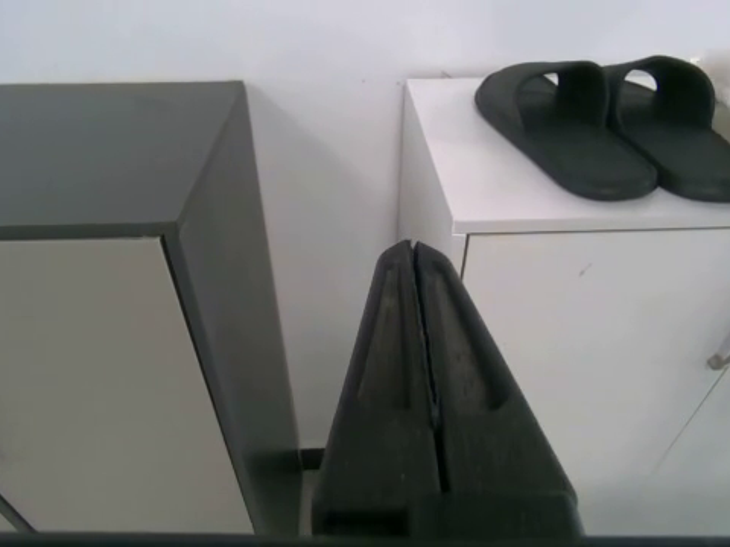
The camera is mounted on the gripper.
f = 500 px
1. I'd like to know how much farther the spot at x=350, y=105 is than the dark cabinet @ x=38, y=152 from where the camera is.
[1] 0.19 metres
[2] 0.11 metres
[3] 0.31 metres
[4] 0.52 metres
1
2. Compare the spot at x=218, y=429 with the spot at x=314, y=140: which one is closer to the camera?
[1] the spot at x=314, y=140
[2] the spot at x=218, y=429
2
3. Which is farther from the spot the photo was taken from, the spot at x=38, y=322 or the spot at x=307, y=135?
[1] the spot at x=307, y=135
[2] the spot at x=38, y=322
1
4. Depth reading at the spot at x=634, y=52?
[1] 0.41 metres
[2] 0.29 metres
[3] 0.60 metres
3
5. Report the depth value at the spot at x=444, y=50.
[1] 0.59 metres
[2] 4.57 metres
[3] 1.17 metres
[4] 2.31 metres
1
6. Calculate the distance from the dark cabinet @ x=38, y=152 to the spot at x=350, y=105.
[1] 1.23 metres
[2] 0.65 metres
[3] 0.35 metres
3
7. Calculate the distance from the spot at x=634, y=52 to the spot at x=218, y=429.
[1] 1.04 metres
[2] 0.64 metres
2
